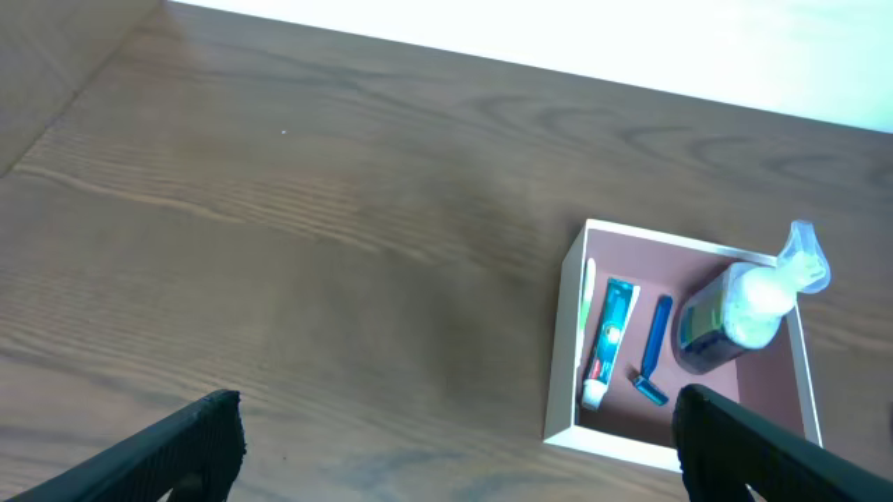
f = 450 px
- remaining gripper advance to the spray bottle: 239 millimetres
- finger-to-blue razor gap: 397 millimetres
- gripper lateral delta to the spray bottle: 233 millimetres right
